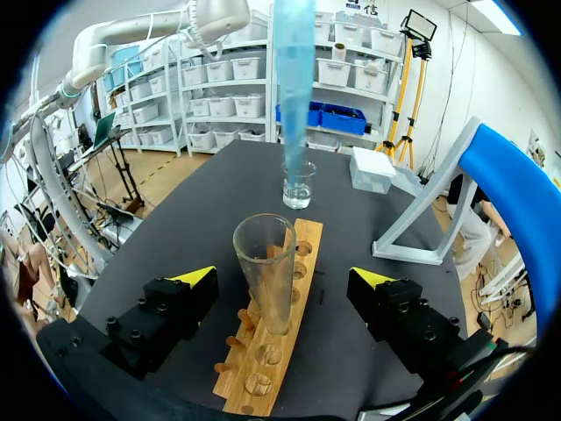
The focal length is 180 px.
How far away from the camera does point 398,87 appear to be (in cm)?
110.1

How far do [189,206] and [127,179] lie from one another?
250.9cm

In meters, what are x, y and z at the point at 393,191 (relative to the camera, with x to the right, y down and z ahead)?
(0.299, -0.036, 0.446)

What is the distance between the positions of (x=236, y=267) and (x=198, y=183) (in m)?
0.273

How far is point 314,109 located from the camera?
183.7 cm

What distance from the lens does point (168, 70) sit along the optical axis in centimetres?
147.4

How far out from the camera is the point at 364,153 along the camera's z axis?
0.468 meters

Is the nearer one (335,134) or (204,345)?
(204,345)

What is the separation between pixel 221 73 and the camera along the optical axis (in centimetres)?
151.5

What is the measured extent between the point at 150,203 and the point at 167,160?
0.971m

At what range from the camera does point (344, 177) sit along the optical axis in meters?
0.487

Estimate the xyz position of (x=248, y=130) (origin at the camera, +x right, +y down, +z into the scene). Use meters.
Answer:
(-0.424, -0.887, 2.051)

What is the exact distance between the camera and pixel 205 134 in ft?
6.363

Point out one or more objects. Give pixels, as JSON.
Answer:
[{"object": "tube", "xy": [266, 272]}]

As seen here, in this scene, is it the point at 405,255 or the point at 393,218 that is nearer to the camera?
the point at 405,255

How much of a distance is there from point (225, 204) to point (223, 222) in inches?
2.07

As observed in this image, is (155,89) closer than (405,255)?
No

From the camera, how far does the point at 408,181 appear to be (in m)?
0.444
